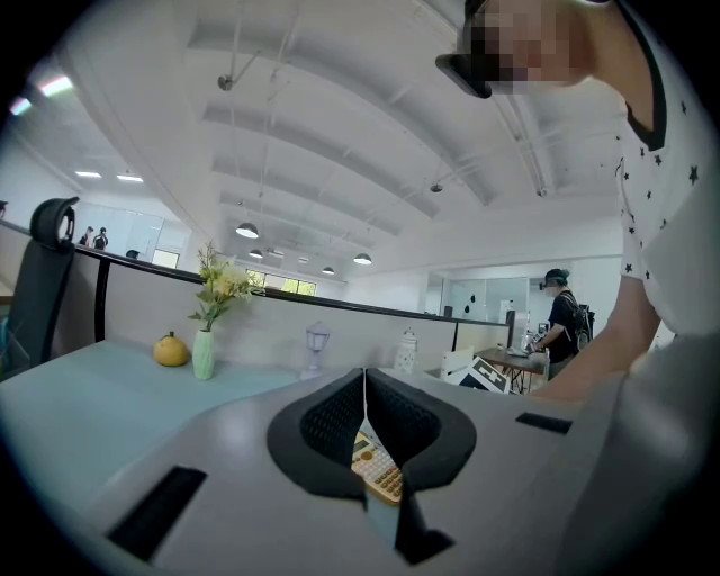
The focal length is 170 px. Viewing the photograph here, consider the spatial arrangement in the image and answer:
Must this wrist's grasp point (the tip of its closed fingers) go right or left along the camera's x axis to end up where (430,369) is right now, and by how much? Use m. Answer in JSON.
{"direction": "right", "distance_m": 0.408}

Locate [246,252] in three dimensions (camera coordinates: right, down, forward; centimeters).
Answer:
(-382.6, -112.5, 499.7)

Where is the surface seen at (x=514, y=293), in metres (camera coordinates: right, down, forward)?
(4.123, 0.185, 3.687)

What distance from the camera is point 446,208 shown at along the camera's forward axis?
3.799 meters

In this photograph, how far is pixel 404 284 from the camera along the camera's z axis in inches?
194.88

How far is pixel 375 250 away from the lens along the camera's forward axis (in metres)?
6.231

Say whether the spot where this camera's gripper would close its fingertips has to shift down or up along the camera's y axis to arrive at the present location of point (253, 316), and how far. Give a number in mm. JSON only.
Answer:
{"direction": "down", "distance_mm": 45}

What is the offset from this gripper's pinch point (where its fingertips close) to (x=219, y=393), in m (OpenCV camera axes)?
(-0.331, 0.191, 0.172)

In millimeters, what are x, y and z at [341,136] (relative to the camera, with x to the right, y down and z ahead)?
(-350, -2575, 2359)

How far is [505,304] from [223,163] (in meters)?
7.912

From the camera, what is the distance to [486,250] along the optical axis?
3.078m

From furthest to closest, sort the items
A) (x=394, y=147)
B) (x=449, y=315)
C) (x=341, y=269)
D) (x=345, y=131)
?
(x=341, y=269) > (x=449, y=315) > (x=394, y=147) > (x=345, y=131)

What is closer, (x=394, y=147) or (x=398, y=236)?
(x=394, y=147)

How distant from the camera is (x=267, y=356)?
19.86 inches

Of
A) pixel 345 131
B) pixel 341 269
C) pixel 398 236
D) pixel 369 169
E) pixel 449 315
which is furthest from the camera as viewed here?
pixel 341 269

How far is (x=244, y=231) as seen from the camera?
303.4 centimetres

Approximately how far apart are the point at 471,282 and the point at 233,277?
5.807 metres

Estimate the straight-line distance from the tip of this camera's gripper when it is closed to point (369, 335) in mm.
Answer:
628

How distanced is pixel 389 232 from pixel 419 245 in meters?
1.045

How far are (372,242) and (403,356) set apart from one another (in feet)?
18.488

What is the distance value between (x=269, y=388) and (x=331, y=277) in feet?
17.513

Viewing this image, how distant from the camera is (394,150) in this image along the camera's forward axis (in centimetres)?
250.2

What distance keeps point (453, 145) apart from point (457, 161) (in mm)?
333

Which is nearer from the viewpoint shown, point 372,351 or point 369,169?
point 372,351

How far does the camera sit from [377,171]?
3.142 meters

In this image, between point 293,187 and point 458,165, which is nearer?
point 458,165

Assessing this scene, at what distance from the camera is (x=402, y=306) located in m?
4.850
